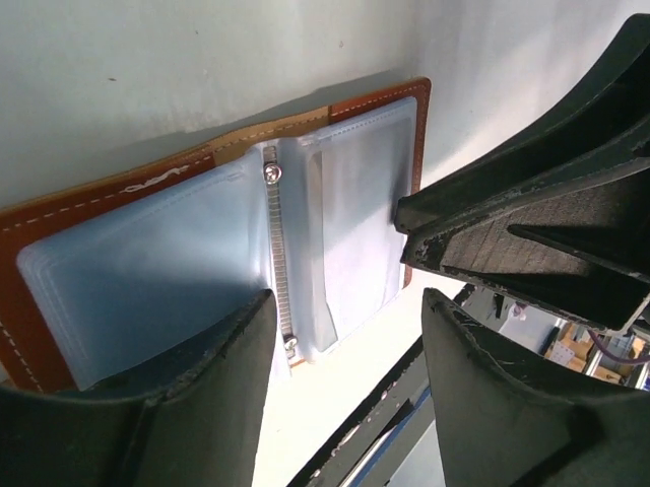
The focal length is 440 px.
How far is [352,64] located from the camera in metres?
0.146

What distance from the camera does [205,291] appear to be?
0.126 metres

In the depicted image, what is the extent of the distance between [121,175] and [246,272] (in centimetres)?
4.7

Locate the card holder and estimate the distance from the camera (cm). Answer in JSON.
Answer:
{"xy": [173, 244], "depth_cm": 11.3}

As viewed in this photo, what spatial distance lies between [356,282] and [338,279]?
1.5 centimetres

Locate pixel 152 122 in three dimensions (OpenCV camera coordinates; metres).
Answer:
(-0.040, -0.028, 0.104)

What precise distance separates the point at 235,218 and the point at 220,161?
0.016 metres

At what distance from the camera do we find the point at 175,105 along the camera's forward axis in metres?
0.107

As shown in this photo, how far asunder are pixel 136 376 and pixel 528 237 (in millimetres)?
126

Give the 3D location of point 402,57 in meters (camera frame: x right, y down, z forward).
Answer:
(0.030, -0.071, 0.164)

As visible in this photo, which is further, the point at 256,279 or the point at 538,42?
the point at 538,42

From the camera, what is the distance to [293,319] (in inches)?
6.68

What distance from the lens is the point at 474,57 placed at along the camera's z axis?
0.205 m

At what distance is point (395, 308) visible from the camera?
24.7 centimetres

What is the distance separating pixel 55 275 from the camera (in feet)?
0.307

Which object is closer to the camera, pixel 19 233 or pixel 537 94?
pixel 19 233

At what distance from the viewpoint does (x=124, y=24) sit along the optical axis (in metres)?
0.092

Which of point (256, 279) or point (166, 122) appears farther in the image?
point (256, 279)
